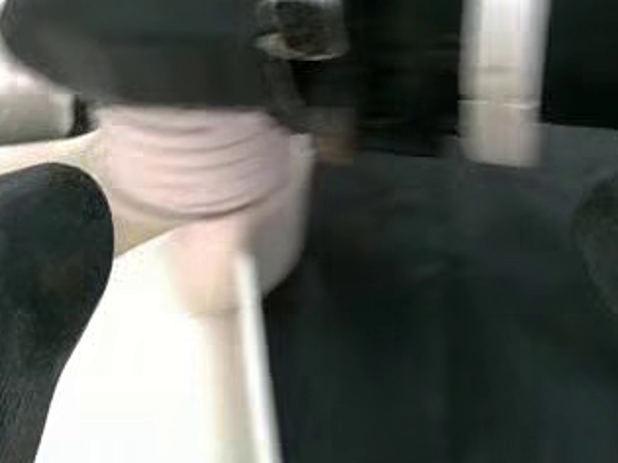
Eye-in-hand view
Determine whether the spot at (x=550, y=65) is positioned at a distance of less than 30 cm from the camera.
Yes.
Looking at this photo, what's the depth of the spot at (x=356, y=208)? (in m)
0.237 m.
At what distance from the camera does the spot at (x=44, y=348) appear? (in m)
0.078 m.
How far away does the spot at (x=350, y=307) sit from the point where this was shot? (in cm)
21.1 cm.
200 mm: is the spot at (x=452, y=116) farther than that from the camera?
No.
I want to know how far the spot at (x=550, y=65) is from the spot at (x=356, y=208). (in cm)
11.0 cm.
